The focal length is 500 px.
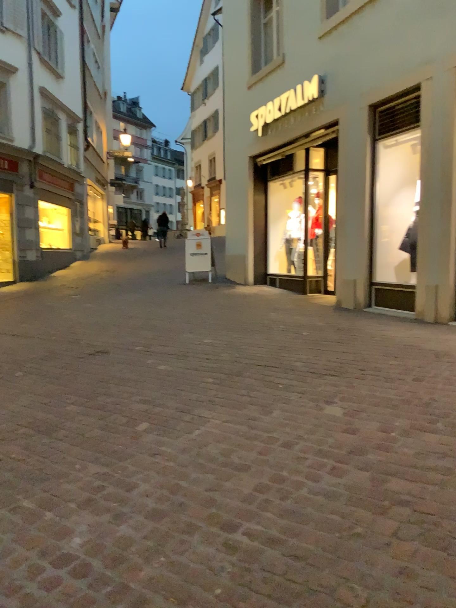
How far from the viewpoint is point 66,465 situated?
2.82 m

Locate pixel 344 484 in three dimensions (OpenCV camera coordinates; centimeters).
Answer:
(55, 87, 234)

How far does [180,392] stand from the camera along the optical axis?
12.6ft

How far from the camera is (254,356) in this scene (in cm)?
452

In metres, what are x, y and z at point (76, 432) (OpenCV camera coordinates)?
(-0.99, 0.88, 3.28)

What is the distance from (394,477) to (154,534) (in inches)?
44.4

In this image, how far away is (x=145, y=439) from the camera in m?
3.07

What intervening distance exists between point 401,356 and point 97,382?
2553 millimetres

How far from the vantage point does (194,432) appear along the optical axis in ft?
10.1

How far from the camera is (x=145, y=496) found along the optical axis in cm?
241

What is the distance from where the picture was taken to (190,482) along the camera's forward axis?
250 cm

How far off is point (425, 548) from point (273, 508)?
64 centimetres

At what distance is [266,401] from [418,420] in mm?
1006

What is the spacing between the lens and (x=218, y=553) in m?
1.95

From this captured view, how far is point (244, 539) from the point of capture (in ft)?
6.62

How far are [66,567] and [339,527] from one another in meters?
1.09

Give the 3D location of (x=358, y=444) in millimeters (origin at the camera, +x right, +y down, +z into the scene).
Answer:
(711, 793, 2713)
